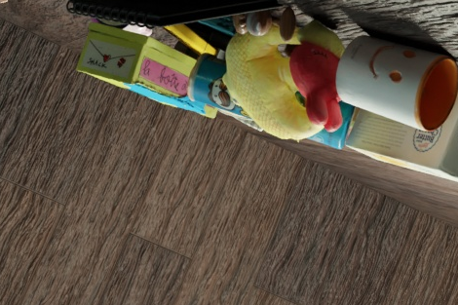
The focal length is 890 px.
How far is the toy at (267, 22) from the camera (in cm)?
107.9
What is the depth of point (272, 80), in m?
1.133
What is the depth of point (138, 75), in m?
1.311
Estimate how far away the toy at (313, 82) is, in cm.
101.8
